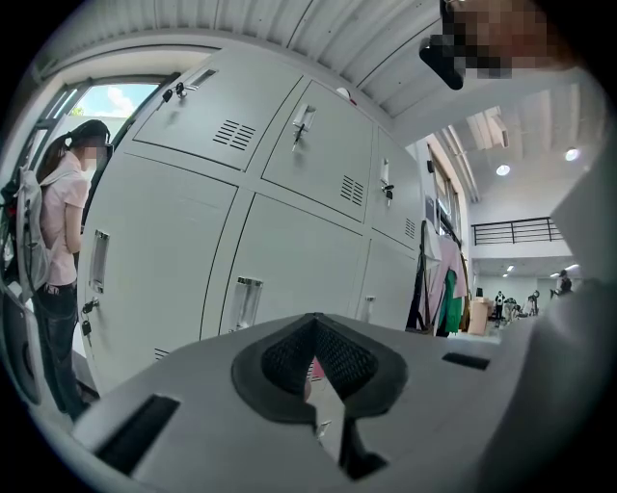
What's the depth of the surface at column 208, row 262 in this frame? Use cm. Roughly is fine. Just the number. 20
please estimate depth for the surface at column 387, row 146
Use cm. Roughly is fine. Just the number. 44
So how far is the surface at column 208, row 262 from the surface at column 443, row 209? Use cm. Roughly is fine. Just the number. 408
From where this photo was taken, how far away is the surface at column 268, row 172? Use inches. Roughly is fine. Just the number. 10
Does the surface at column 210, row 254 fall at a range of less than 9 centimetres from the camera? No
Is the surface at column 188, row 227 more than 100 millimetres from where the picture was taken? Yes
